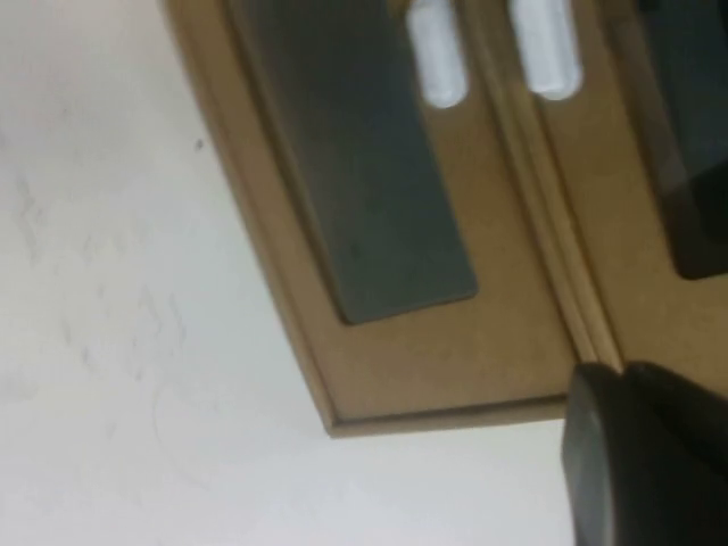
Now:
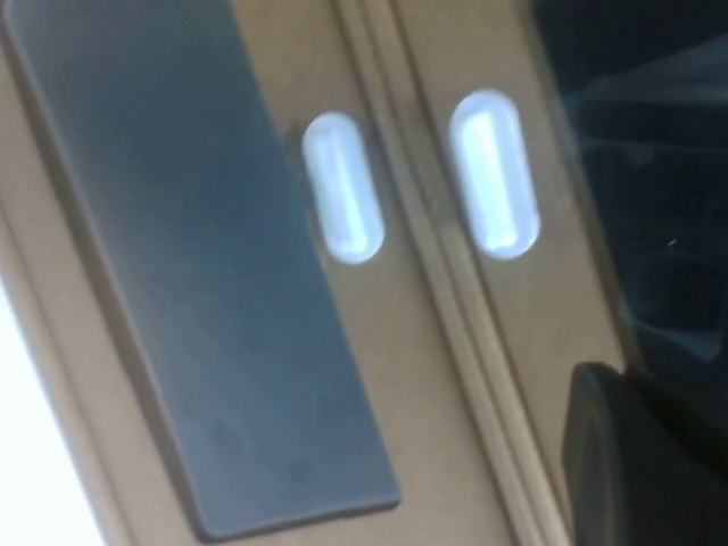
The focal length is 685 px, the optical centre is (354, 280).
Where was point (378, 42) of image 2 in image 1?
out of view
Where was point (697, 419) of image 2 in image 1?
on the gripper
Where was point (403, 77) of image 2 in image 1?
out of view
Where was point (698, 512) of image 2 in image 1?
on the gripper
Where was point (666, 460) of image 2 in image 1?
on the gripper
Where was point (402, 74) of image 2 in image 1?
out of view
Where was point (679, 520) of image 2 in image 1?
on the gripper
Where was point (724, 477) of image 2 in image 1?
on the gripper
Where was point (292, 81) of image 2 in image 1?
out of view
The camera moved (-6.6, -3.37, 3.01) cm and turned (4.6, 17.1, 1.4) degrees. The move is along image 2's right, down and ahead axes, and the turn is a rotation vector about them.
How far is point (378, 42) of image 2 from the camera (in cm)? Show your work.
In image 1: out of view, so can't triangulate
Depth by eye ≈ 18.0 cm
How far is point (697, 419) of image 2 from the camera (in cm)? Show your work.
In image 1: it moves with the camera, so can't triangulate
Depth by eye ≈ 9.0 cm
